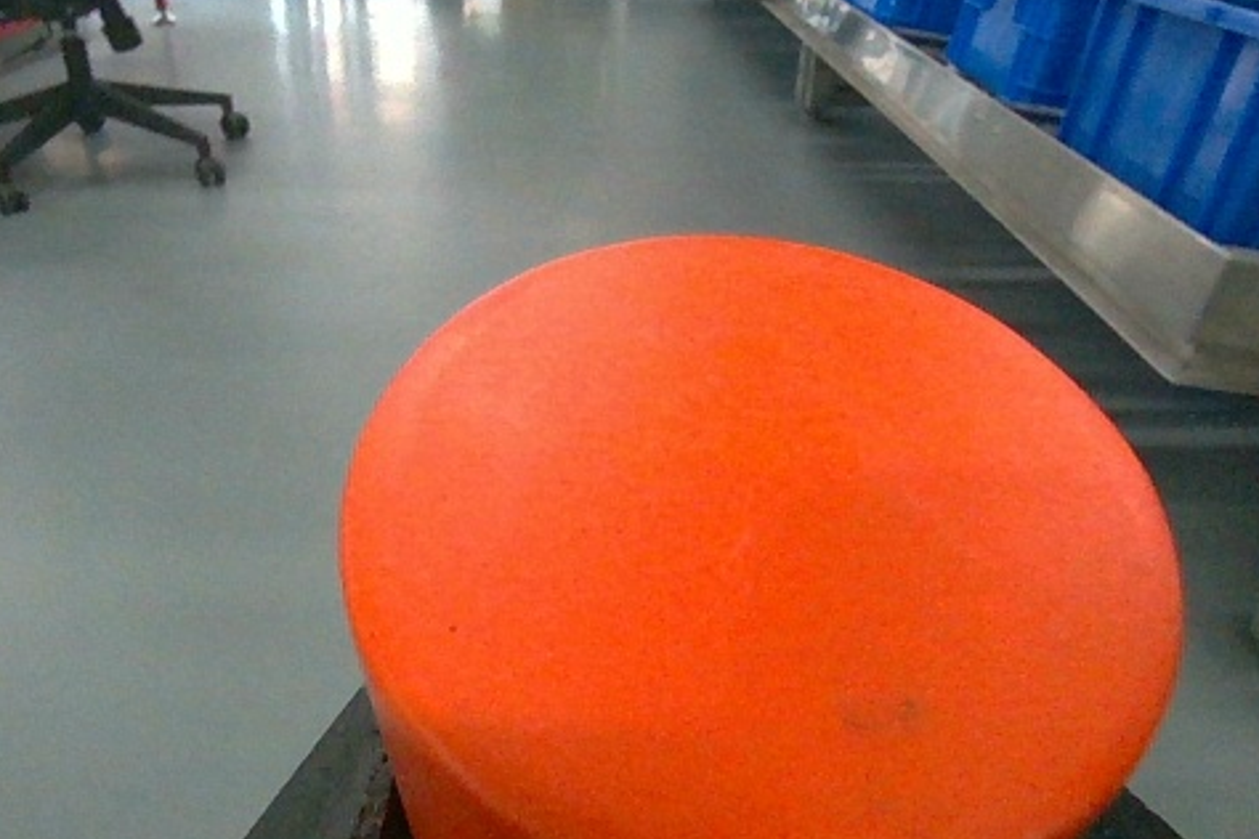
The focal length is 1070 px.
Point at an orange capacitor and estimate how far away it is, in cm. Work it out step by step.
Location: (758, 643)
Opposite edges: (359, 653), (1180, 653)
Size in pixels = 1180 − 359 = 821 px
Physical size ≈ 4.8 cm
Depth = focal length × physical size / size in pixels = 1070 × 4.8 / 821 = 6.3 cm
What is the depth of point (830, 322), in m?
0.07
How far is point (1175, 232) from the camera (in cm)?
83.2
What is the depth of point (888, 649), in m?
0.06
